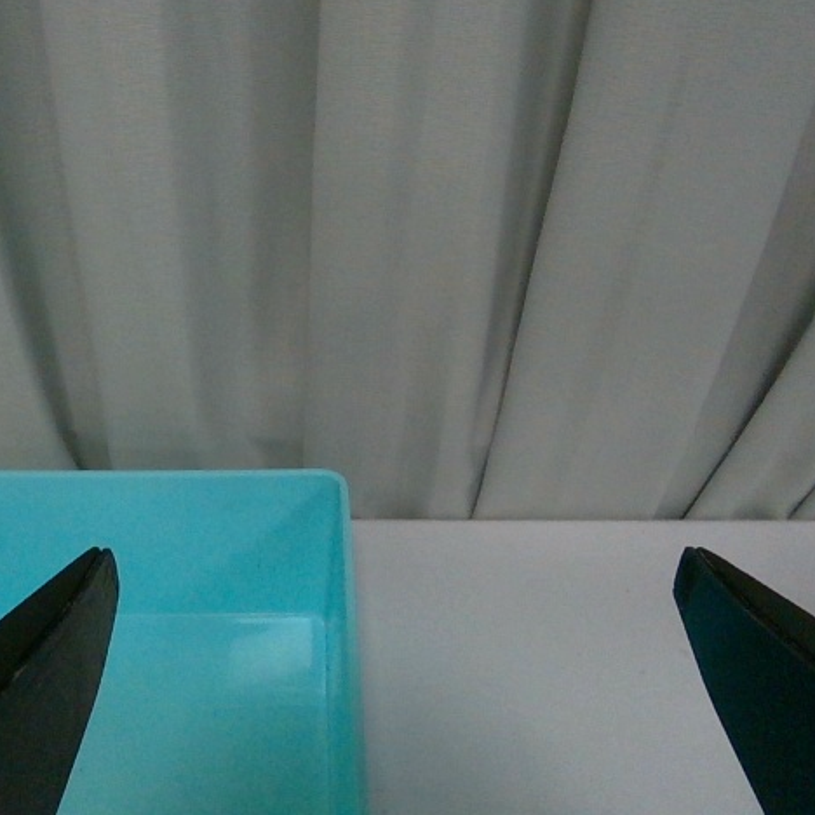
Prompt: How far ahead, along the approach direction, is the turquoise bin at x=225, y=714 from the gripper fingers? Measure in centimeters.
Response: around 16.0cm

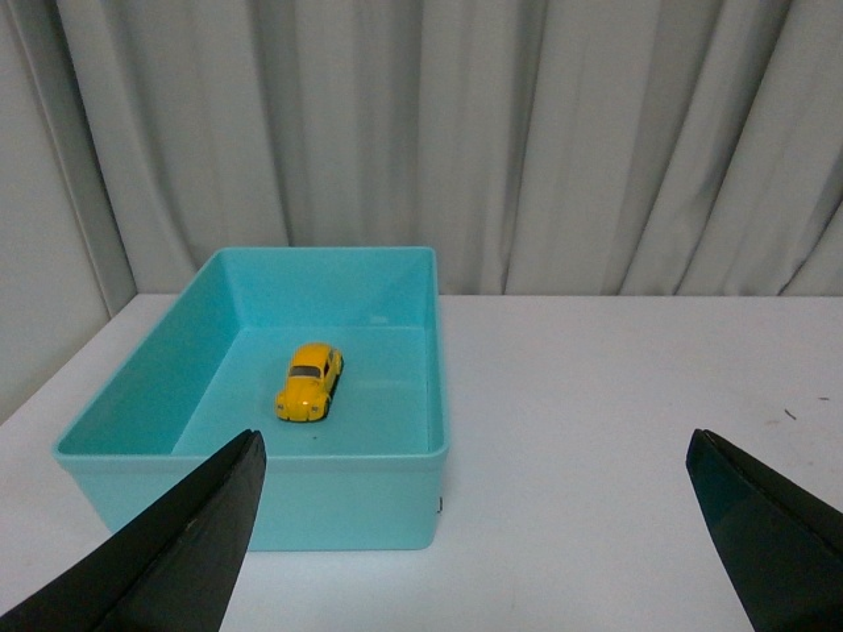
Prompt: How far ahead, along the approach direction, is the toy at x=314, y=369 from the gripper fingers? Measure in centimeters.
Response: around 31.3cm

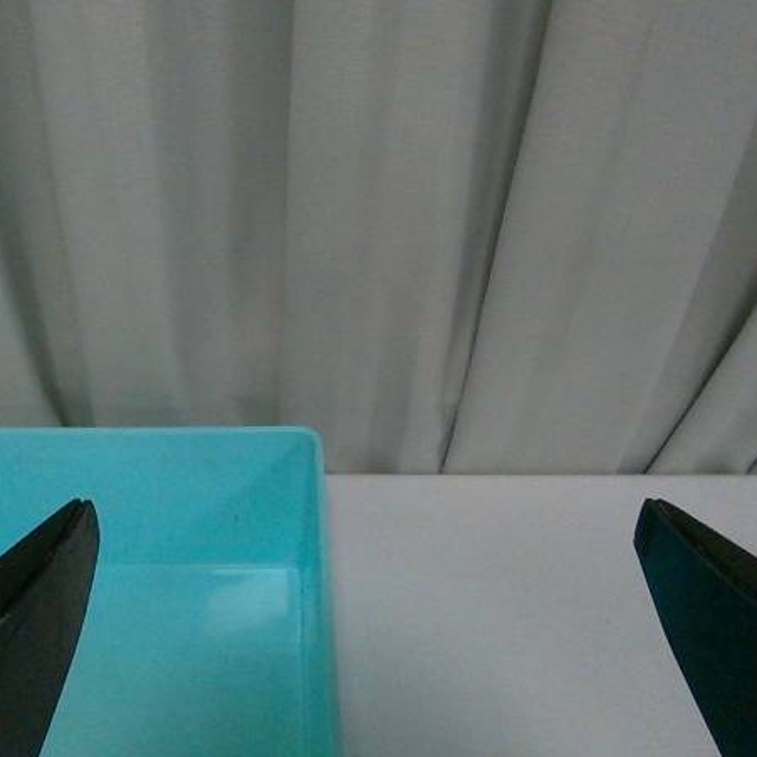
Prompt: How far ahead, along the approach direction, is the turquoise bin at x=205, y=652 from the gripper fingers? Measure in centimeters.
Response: around 16.5cm

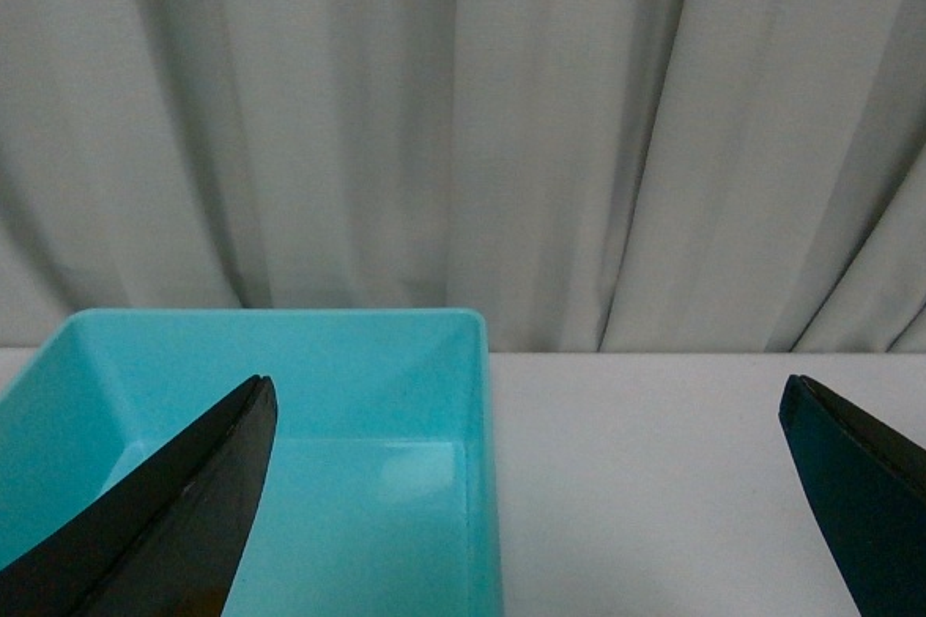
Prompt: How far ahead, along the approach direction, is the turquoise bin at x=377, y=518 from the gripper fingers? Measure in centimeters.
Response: around 16.4cm

